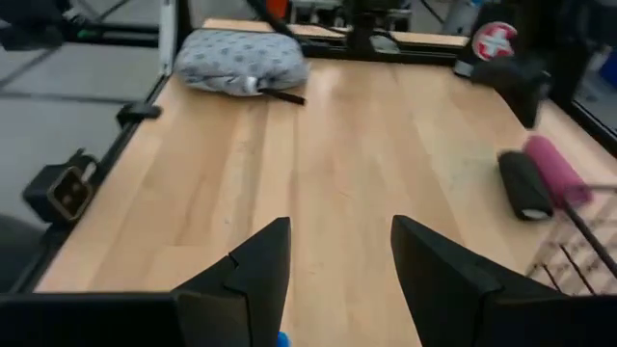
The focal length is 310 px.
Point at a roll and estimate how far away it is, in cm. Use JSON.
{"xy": [523, 184], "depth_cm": 37.5}
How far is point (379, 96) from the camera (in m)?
0.56
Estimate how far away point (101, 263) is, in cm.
29.7
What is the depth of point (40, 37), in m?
0.60
